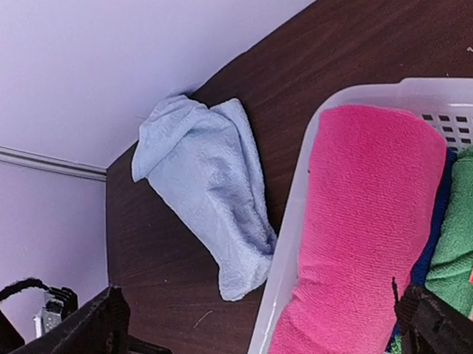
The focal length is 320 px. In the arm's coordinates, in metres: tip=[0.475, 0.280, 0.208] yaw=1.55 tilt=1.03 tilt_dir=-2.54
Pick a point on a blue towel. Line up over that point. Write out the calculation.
Blue towel: at (442, 200)
Spot straight below the gripper: (358, 286)
Error right in the picture: about 0.033 m
Error up in the picture: about 0.041 m
Picture right, in the arm's axes = (cos(yaw), sin(yaw)) = (cos(1.55), sin(1.55)) = (0.021, 1.000)
Picture up, in the arm's axes = (-sin(yaw), cos(yaw)) = (-1.000, 0.021)
Move = error right * picture right + error up * picture up = 0.033 * (0.021, 1.000) + 0.041 * (-1.000, 0.021) = (-0.040, 0.034) m
Goal = tip + move = (0.475, 0.280) + (-0.040, 0.034) = (0.435, 0.314) m
Length of the move = sqrt((-0.040)^2 + 0.034^2) = 0.052 m
Lined up to begin with (within 0.02 m)? 0.052 >= 0.02, so no
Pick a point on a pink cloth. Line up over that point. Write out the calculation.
Pink cloth: at (377, 159)
Spot straight below the gripper: (358, 286)
Error right in the picture: about 0.018 m
Error up in the picture: about 0.058 m
Picture right, in the arm's axes = (cos(yaw), sin(yaw)) = (cos(1.55), sin(1.55)) = (0.021, 1.000)
Picture up, in the arm's axes = (-sin(yaw), cos(yaw)) = (-1.000, 0.021)
Move = error right * picture right + error up * picture up = 0.018 * (0.021, 1.000) + 0.058 * (-1.000, 0.021) = (-0.058, 0.019) m
Goal = tip + move = (0.475, 0.280) + (-0.058, 0.019) = (0.417, 0.299) m
Length of the move = sqrt((-0.058)^2 + 0.019^2) = 0.061 m
Lined up to begin with (within 0.02 m)? 0.061 >= 0.02, so no
